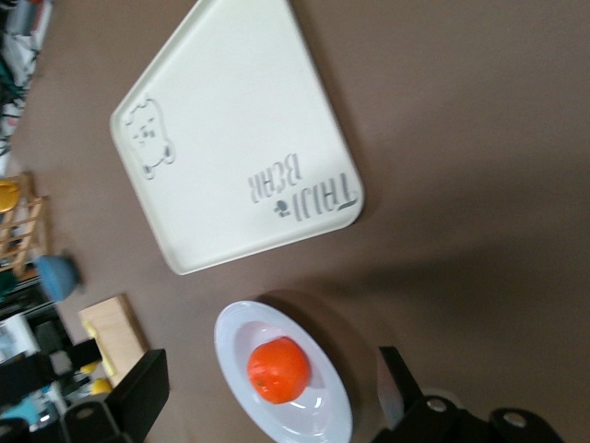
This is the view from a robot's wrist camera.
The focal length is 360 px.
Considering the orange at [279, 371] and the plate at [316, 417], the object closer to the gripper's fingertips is the orange.
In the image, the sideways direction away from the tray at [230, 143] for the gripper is right.
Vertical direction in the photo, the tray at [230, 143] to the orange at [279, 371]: down.
